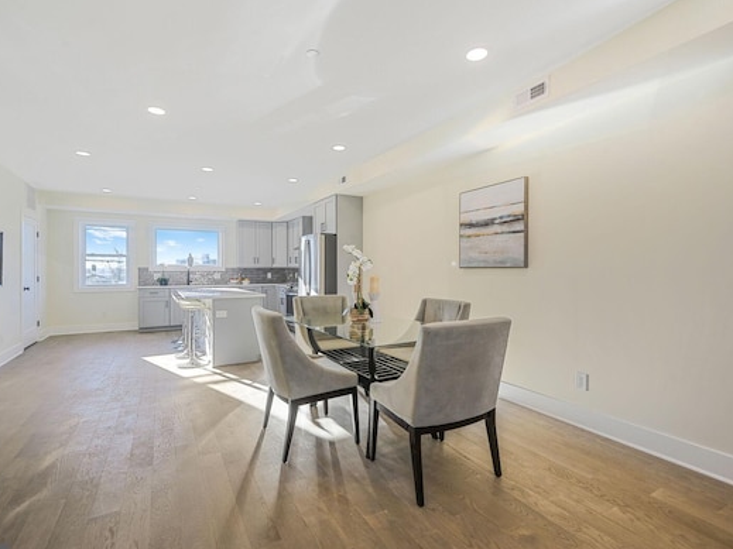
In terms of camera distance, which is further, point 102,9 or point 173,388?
point 173,388

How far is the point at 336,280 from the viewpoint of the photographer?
5667mm

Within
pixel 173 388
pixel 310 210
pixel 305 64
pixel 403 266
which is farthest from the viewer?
pixel 310 210

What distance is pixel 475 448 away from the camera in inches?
98.0

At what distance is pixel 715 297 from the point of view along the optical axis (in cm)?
216

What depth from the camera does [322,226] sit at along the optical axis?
5.90 m

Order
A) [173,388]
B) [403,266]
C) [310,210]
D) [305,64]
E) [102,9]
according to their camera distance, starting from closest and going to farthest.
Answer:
[102,9]
[305,64]
[173,388]
[403,266]
[310,210]

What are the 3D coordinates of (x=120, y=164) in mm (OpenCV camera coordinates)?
(-3069, -1375, 4605)

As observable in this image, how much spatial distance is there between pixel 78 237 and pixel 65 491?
21.0 feet

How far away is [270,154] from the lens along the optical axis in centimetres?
425

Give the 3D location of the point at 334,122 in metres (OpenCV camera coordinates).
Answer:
(-0.29, -1.37, 3.33)

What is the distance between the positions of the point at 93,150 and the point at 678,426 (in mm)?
5711

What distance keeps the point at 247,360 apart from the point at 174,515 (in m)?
3.00

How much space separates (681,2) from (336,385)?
9.11 ft

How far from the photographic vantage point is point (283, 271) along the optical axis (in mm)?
8629

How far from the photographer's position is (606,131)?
267cm

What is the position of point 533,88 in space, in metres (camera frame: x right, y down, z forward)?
(1.17, -1.31, 2.63)

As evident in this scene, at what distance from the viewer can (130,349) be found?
549 centimetres

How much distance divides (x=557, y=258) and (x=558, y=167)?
73cm

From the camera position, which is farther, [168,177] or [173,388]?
[168,177]

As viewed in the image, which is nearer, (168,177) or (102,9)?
(102,9)

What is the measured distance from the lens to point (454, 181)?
3.98m

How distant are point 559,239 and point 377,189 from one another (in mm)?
2780
